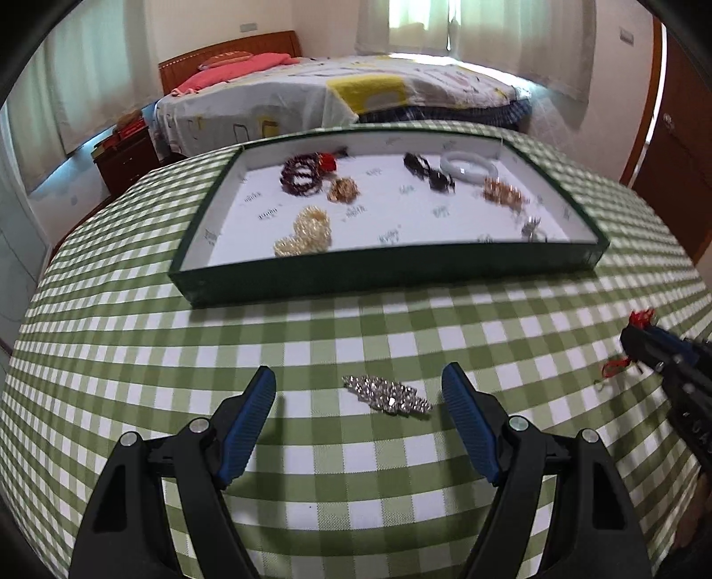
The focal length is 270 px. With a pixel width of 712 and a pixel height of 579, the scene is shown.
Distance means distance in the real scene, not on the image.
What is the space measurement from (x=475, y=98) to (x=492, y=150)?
0.73 metres

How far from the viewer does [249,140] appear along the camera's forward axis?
65.4cm

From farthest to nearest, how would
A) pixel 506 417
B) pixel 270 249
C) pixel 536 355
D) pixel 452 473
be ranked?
pixel 270 249
pixel 536 355
pixel 452 473
pixel 506 417

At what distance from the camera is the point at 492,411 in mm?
79

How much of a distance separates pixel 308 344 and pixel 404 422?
2.61 inches

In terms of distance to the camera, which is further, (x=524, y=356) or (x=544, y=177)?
(x=544, y=177)

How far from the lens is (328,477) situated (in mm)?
104

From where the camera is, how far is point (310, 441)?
11.5cm

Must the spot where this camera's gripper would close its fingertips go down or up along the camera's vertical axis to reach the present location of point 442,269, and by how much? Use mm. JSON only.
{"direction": "up", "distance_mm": 53}

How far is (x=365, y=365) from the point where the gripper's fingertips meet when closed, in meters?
0.009

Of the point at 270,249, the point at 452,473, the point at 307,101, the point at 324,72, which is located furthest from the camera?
the point at 324,72

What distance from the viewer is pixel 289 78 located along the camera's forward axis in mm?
482

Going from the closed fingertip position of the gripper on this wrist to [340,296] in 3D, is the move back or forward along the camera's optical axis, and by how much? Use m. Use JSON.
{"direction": "forward", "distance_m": 0.036}

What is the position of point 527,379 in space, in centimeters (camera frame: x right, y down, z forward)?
(9.4, 4.5, 12.8)

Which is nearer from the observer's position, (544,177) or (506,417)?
(506,417)

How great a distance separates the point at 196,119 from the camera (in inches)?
31.99

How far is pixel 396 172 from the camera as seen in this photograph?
0.857ft

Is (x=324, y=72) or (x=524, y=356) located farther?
(x=324, y=72)

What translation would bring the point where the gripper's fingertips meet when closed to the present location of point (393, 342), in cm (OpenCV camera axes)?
(1.8, -1.1, 1.6)

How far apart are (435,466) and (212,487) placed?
97mm

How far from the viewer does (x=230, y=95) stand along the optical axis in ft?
1.93

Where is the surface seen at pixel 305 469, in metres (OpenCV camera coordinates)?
(-0.025, 0.078, 0.107)

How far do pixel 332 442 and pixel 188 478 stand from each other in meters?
0.08

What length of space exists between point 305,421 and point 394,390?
0.04 m

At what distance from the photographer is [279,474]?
105 mm

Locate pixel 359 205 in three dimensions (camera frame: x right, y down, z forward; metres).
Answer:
(0.000, -0.079, 0.223)
